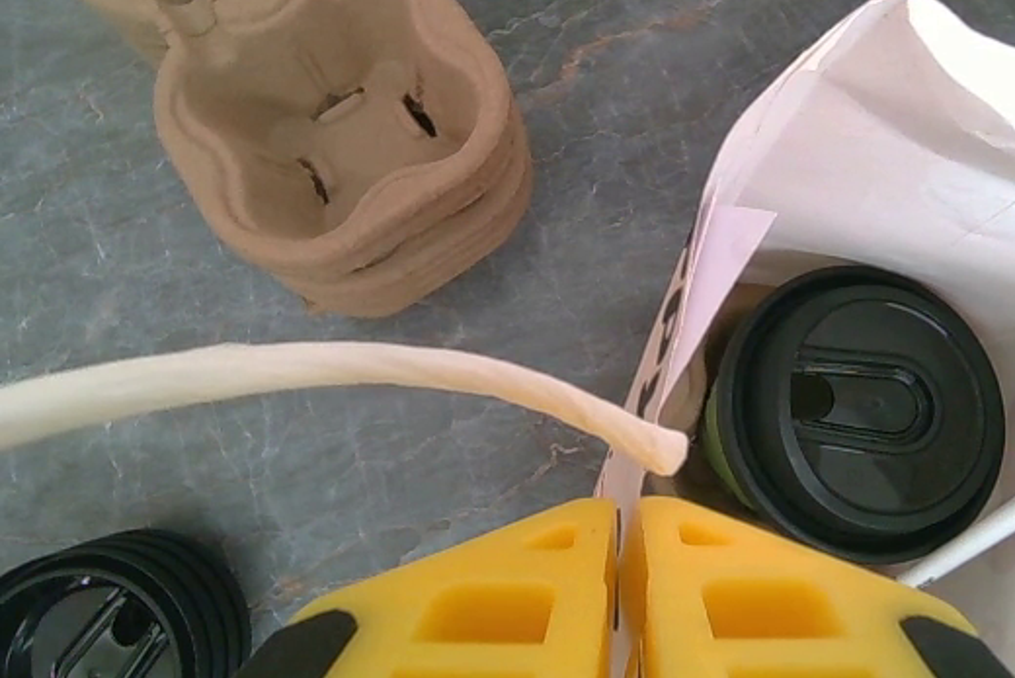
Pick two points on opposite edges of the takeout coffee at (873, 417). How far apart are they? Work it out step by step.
Actual size ≈ 7.7 cm
Opposite edges: (722, 357), (1000, 468)
Size in pixels = √((1000 - 722)² + (468 - 357)²) = 299 px
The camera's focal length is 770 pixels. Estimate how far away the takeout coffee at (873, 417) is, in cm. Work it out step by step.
Depth = focal length · actual size / size in pixels = 770 · 7.7 / 299 = 19.8 cm
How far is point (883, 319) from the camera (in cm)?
21.5
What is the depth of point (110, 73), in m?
0.360
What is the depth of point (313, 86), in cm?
28.4
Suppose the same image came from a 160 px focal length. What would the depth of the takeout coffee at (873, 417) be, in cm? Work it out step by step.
Depth = focal length · actual size / size in pixels = 160 · 7.7 / 299 = 4.1 cm
